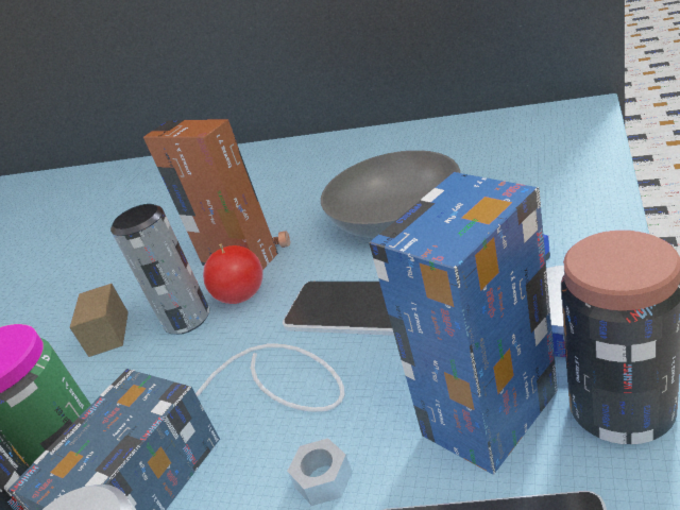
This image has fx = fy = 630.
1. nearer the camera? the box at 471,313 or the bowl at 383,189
the box
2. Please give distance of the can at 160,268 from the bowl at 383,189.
about 0.300 m
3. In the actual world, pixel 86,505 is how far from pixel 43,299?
about 0.520 m
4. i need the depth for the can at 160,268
about 0.614 m
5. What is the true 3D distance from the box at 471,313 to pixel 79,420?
about 0.322 m
